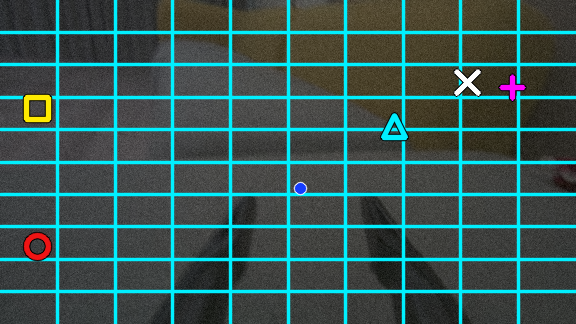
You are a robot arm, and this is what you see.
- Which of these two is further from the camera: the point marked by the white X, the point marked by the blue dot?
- the point marked by the white X
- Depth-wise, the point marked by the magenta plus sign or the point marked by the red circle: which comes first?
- the point marked by the red circle
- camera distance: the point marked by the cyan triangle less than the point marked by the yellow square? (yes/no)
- yes
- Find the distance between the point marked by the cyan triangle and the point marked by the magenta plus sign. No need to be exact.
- approx. 28 cm
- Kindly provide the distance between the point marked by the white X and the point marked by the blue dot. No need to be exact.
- approx. 56 cm
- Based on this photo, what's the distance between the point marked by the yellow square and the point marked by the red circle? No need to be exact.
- approx. 175 cm
